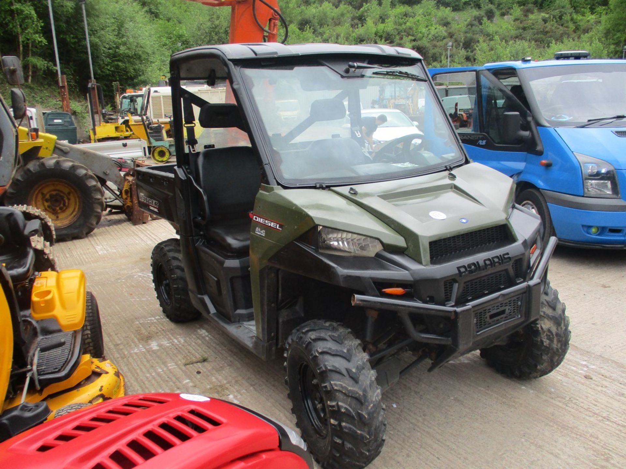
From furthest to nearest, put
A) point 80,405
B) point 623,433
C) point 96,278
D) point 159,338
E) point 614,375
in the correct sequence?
point 96,278 → point 159,338 → point 614,375 → point 623,433 → point 80,405

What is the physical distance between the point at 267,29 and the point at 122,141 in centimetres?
646

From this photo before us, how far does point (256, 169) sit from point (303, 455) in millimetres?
2610

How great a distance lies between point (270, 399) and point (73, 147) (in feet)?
20.9

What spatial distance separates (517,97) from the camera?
6.21m

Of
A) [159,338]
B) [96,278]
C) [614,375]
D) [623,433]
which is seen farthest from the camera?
[96,278]

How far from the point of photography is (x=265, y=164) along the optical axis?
2961 millimetres

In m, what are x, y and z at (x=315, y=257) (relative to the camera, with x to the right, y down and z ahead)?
(0.01, 0.11, 2.65)

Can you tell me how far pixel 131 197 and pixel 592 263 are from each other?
6584mm

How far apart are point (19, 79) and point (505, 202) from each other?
4.08 m

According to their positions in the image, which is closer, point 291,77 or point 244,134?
point 291,77

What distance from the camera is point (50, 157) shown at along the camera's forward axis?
7727 millimetres

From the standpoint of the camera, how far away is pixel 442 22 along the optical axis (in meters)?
62.9

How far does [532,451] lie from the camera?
2908 millimetres

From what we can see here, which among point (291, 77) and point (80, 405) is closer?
point (80, 405)

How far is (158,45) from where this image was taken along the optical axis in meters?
39.4

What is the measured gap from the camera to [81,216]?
7.78m

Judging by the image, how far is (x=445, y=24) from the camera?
62.4 metres

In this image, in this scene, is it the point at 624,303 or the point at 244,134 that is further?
the point at 624,303

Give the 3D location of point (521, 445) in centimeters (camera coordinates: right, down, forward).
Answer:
(115, 116, 296)

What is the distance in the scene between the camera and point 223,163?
401 cm

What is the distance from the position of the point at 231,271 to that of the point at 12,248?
1.35m

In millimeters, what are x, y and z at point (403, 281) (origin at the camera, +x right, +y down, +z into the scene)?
(420, 219, 2502)
